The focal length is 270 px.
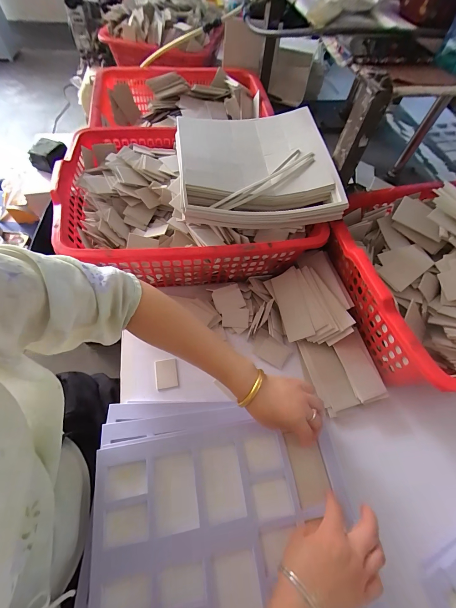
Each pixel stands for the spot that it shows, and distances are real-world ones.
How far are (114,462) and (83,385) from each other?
0.19 m

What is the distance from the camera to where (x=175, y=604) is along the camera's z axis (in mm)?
320

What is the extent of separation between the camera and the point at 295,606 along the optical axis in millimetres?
267

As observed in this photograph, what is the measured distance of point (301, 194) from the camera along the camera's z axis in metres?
0.48

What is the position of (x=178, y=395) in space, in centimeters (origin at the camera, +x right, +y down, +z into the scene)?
(-8.9, 16.4, 48.7)

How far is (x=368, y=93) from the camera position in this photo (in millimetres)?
386

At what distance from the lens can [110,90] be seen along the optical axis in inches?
29.96

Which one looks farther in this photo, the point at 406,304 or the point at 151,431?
the point at 406,304

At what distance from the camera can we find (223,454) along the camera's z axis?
40.6 centimetres

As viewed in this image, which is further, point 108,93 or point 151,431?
point 108,93

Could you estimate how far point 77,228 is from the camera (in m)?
0.50

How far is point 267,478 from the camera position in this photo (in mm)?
392

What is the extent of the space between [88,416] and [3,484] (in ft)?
0.84

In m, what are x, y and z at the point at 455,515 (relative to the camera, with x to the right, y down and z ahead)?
(0.346, 0.323, 0.412)

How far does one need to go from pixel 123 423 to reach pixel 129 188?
1.432 ft

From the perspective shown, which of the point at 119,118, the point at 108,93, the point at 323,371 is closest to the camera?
the point at 323,371

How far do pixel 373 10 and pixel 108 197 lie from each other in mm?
596

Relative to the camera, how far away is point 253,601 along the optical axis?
323mm

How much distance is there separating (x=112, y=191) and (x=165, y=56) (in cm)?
49.3

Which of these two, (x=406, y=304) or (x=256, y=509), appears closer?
(x=256, y=509)

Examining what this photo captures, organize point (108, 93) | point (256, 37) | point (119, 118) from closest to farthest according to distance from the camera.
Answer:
point (256, 37) < point (108, 93) < point (119, 118)

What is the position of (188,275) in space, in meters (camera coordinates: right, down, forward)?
(-0.079, -0.057, 0.537)

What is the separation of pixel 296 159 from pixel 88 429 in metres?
0.60
